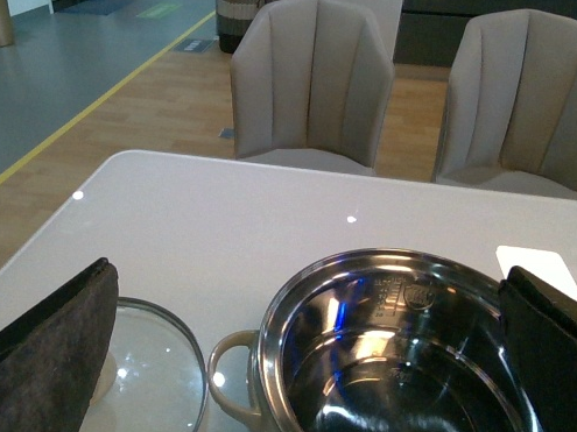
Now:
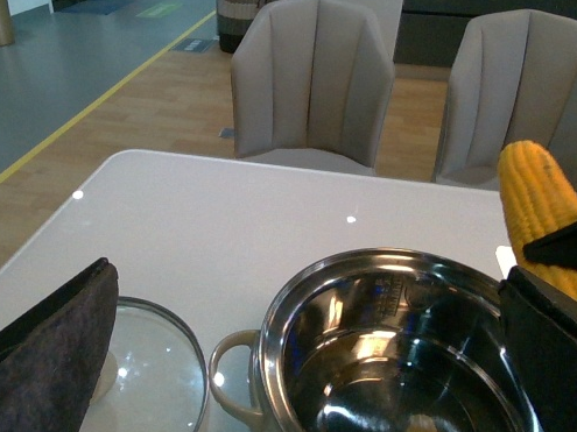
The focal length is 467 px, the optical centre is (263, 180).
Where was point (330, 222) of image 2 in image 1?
[330, 223]
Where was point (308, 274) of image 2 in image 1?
[307, 274]
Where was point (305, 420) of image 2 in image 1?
[304, 421]
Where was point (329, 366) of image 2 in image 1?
[327, 366]
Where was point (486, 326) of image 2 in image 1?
[485, 326]
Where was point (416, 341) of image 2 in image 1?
[415, 341]
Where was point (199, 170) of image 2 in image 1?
[199, 171]
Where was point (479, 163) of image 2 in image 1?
[479, 163]
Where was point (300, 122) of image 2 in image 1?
[299, 123]
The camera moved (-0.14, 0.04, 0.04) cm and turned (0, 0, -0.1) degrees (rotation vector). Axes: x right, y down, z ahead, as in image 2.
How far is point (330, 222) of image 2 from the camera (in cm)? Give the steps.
Same point in image 1: (330, 223)
Lens distortion: small
Without the rotation = (330, 223) rotated by (0, 0, 0.1) degrees = (330, 223)
Shift in y = 223 − 222 = 1 px, too small to triangulate
Depth ≈ 71.8 cm
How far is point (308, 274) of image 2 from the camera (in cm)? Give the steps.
Same point in image 1: (307, 274)
Lens distortion: small
Without the rotation = (307, 274) rotated by (0, 0, 0.1) degrees = (307, 274)
Shift in x = 307 − 308 = -1 px, too small to triangulate
Depth ≈ 40.3 cm
